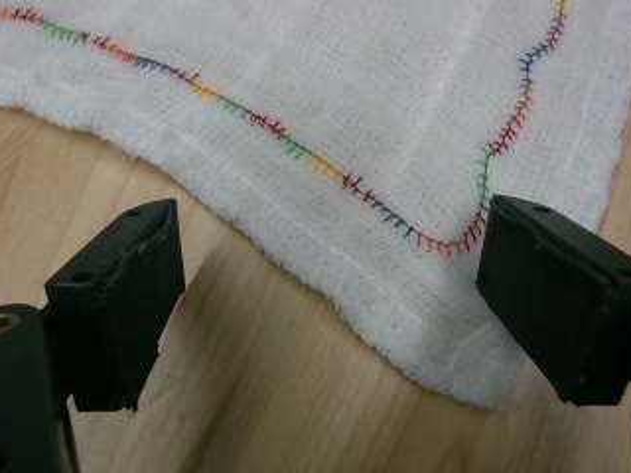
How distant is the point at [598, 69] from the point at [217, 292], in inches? 5 inches
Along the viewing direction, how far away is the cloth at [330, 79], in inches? 5 inches
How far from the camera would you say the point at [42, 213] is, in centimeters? 11 centimeters
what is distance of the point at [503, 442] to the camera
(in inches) 4 inches
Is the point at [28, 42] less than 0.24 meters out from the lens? yes
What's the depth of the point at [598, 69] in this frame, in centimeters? 13 centimeters
